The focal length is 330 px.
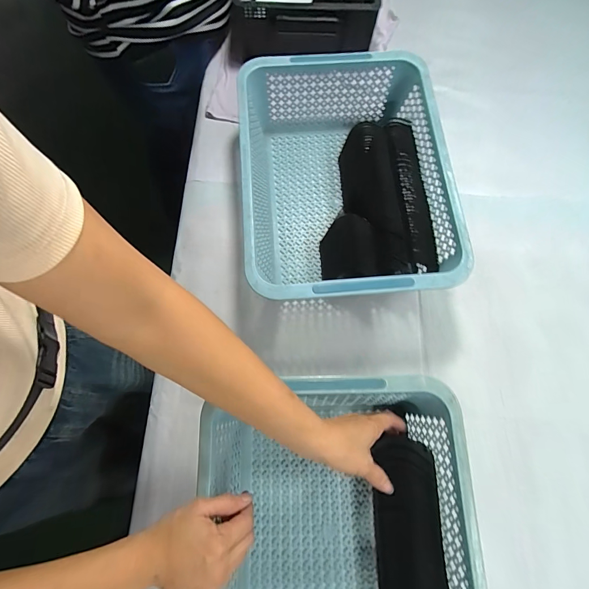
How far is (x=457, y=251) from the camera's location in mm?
441

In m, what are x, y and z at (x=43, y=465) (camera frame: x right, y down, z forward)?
(-0.263, 0.179, 0.346)

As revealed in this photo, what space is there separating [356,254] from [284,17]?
425 millimetres

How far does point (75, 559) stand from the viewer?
28.8 centimetres

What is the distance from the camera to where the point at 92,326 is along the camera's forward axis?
24.3 centimetres

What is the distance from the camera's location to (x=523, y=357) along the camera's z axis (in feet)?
1.672

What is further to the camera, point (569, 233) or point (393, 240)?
point (569, 233)

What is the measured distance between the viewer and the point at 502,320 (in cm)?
52.5

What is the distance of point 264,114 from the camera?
58.2cm

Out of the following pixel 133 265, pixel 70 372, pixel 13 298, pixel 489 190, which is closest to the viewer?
pixel 133 265

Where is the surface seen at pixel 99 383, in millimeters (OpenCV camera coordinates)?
(-237, 107, 401)

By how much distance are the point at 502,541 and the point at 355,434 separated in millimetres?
296

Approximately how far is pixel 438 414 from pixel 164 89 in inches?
28.13

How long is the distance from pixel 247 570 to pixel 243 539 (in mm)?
145

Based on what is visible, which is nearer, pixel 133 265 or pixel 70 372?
pixel 133 265

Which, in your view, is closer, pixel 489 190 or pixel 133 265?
pixel 133 265

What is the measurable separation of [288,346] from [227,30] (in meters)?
0.623

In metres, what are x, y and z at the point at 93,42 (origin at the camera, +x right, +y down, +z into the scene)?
(-0.344, -0.432, 0.566)

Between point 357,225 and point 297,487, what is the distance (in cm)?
38.4

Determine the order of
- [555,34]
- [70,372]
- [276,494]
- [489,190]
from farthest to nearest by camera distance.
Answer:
[555,34]
[489,190]
[276,494]
[70,372]

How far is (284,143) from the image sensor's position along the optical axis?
61.1cm

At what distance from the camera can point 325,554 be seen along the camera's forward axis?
0.435m

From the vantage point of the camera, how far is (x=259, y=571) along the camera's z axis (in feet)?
1.405
